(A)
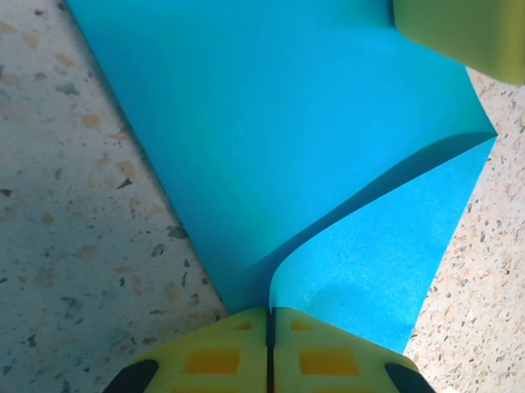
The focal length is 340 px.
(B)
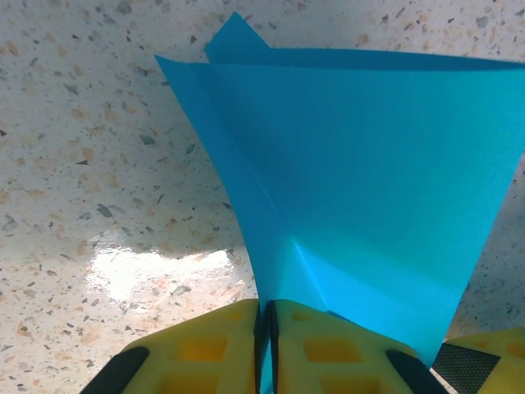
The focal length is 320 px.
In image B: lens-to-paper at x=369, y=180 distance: 10.5 cm.
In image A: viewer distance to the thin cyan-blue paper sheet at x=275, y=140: 8.4 cm.
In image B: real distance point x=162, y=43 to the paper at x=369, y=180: 7.5 cm.
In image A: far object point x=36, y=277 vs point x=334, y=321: Point x=334, y=321.
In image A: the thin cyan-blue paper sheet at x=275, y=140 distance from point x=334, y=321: 5.9 cm.
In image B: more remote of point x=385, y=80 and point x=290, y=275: Point x=290, y=275.
